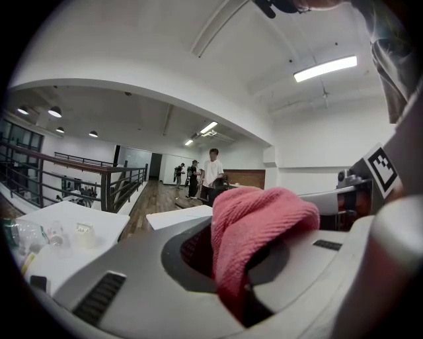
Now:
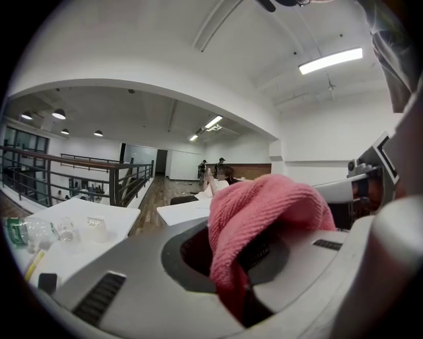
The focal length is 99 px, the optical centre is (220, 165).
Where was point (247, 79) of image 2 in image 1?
[243, 86]
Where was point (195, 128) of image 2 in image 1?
[190, 133]
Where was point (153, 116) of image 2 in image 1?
[149, 119]
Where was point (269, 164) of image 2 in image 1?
[263, 170]
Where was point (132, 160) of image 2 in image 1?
[126, 163]
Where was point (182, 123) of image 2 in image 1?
[178, 127]
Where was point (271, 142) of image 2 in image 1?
[265, 149]
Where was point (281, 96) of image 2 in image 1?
[276, 103]
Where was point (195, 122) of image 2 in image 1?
[191, 127]
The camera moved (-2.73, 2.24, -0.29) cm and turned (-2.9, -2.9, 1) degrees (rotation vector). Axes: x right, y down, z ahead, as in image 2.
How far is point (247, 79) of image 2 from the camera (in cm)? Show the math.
Same point in image 1: (243, 86)
Lens distortion: too large to triangulate
Estimated depth ≈ 190.8 cm
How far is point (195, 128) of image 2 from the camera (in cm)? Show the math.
Same point in image 1: (190, 133)
Lens distortion: small
Corrected for the turn = (190, 133) rotated by (2.9, 2.9, -1) degrees = (194, 128)
Parallax in x = 194 - 195 = -1 px, too small to triangulate
Estimated depth ≈ 514.5 cm
